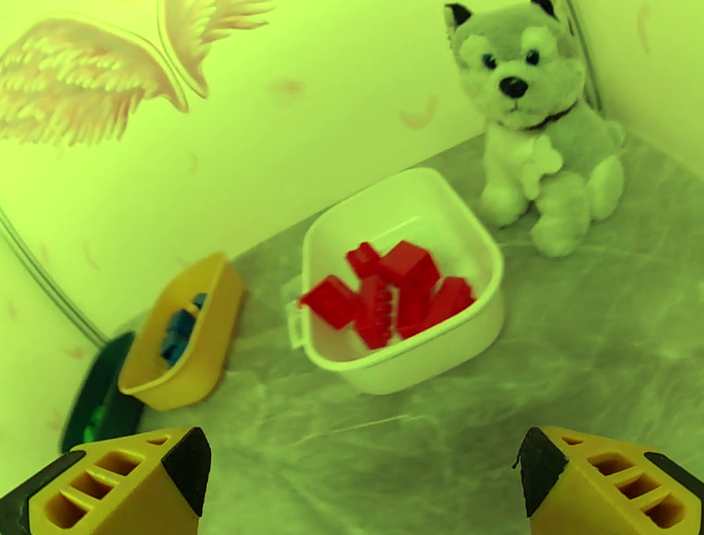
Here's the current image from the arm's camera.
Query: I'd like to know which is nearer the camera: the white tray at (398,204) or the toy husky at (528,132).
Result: That's the toy husky.
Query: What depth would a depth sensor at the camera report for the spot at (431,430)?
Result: Maybe 24.7 centimeters.
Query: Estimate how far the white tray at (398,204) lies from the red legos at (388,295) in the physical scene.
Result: My estimate is 13.4 centimeters.
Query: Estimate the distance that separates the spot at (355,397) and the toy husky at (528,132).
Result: They're about 26.3 centimeters apart.
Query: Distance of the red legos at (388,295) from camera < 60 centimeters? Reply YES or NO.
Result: YES.
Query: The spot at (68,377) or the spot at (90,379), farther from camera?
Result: I think the spot at (68,377).
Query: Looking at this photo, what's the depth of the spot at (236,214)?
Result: Roughly 61.1 centimeters from the viewpoint.
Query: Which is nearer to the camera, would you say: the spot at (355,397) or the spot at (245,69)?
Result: The spot at (355,397) is nearer.
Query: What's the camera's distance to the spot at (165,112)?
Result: The depth is 49.5 centimeters.
